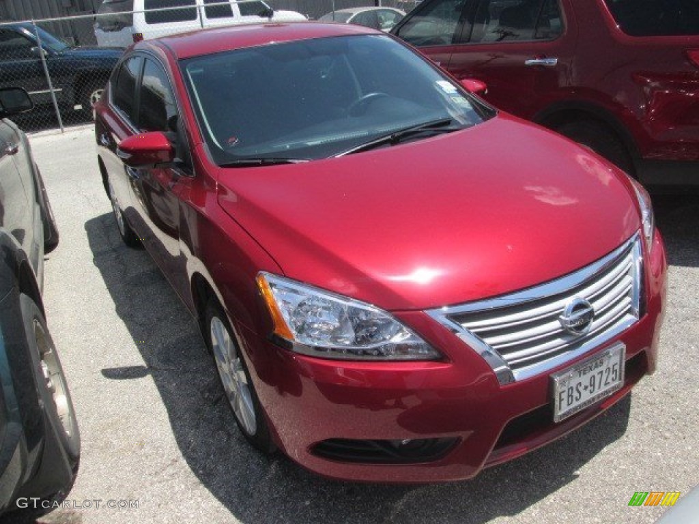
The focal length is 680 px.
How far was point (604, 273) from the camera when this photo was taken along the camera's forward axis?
233 centimetres

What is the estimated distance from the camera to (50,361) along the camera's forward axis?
9.14 feet

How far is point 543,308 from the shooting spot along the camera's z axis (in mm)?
2170

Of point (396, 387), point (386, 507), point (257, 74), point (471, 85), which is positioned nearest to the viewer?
point (396, 387)

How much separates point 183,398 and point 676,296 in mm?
2676

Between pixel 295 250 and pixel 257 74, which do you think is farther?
pixel 257 74

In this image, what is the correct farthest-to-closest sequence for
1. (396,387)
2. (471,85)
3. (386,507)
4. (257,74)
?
1. (471,85)
2. (257,74)
3. (386,507)
4. (396,387)

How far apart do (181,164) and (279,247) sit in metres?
1.03

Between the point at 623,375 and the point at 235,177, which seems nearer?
the point at 623,375

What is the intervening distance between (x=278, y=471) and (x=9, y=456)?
104 centimetres

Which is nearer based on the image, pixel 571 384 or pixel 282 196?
pixel 571 384

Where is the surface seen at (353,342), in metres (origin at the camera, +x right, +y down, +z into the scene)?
(0.01, 0.26, 2.14)

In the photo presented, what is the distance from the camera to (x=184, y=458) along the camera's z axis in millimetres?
2848

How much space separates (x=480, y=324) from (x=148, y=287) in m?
3.09

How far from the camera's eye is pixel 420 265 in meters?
2.20

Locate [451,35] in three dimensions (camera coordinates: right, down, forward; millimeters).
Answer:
(818, -1819, 5430)

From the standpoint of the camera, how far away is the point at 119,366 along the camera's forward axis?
3.67m

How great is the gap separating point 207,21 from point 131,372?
37.5 feet

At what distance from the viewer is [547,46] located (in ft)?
15.3

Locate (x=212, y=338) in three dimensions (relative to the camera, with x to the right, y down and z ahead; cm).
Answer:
(-59, 33, 291)

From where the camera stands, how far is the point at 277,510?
2500 millimetres

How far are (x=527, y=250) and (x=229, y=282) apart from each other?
1.06 metres

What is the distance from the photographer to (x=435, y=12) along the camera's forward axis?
5.63 m
